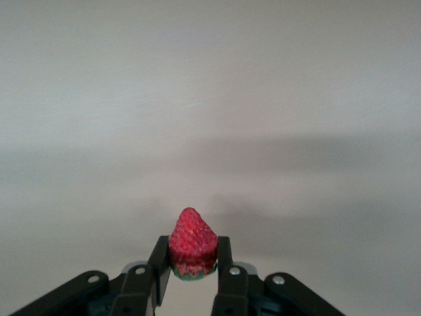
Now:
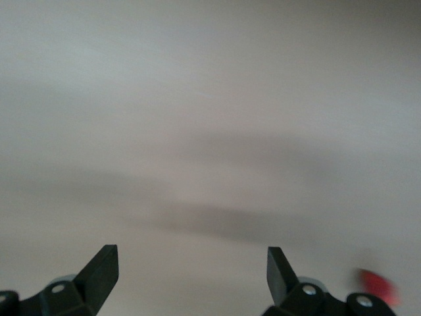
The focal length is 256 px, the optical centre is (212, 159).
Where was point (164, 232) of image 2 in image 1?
[198, 286]
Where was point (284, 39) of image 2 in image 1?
[289, 11]
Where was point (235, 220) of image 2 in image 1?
[283, 253]
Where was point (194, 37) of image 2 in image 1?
[179, 40]
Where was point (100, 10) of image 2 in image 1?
[66, 39]
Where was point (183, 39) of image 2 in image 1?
[166, 46]
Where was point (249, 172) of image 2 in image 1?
[287, 187]
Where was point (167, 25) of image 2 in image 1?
[144, 34]
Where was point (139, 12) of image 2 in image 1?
[109, 29]
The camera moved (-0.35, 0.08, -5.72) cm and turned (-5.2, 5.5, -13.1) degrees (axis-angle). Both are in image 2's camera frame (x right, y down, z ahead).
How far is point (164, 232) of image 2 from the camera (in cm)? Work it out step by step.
In image 1: (198, 286)
Lens distortion: small
Corrected for the turn = (198, 286) rotated by (5.2, -5.5, 13.1) degrees = (149, 251)
Parallax in y = 251 − 232 = 19 px
Pixels from centre = 251 − 159 = 92 px
Depth = (focal length × move down − pixels from centre × move ahead) ÷ parallax = (256 × 0.08 − 92 × (-5.72)) ÷ 19 = (20.48 − (-526.24)) ÷ 19 = 546.72 ÷ 19 = 28.8 cm
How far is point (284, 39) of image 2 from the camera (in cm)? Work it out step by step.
In image 1: (289, 11)
Lens distortion: small
Corrected for the turn = (289, 11) rotated by (5.2, -5.5, 13.1) degrees = (301, 3)
Parallax in y = 3 − 39 = -36 px
Pixels from centre = 3 − 159 = -156 px
Depth = (focal length × move down − pixels from centre × move ahead) ÷ parallax = (256 × 0.08 − (-156) × (-5.72)) ÷ (-36) = (20.48 − 892.32) ÷ (-36) = -871.84 ÷ (-36) = 24.2 cm
